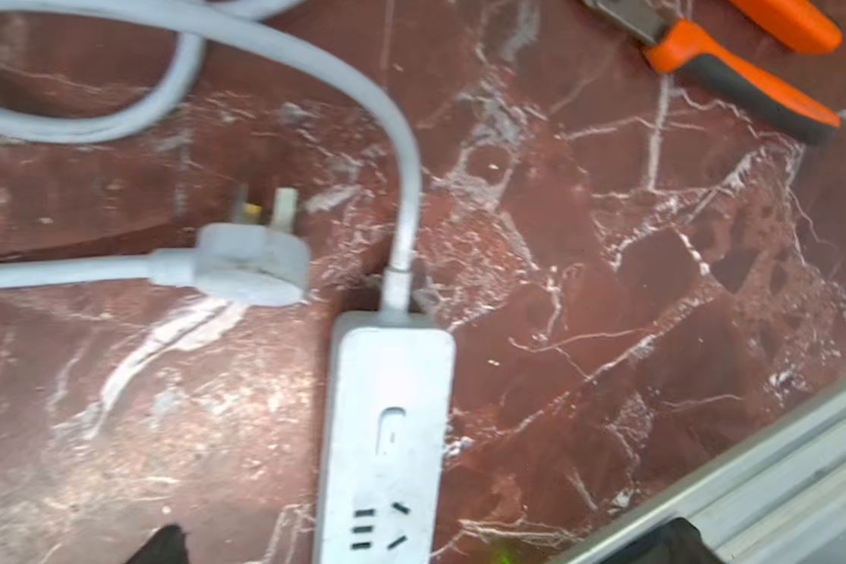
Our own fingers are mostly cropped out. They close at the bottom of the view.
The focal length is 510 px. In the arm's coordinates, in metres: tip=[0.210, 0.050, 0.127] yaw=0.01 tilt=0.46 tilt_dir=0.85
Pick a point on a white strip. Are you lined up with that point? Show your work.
White strip: at (380, 504)
Going straight down, the gripper lands at: (340, 376)
Offset right in the picture ≈ 0.014 m
Offset up in the picture ≈ -0.050 m
Picture right, in the arm's axes = (cos(yaw), sin(yaw)) = (cos(0.01), sin(0.01)) = (1.000, 0.010)
Picture up, in the arm's axes = (-sin(yaw), cos(yaw)) = (-0.010, 1.000)
Move = offset right · picture right + offset up · picture up = 0.014 · (1.000, 0.010) + (-0.050) · (-0.010, 1.000) = (0.015, -0.050) m
Target = tip + move = (0.210, 0.050) + (0.015, -0.050) = (0.225, 0.000) m
Distance to move = √(0.015² + (-0.050)²) = 0.052 m
Lined up (within 0.02 m)? 0.052 ≥ 0.02, so no
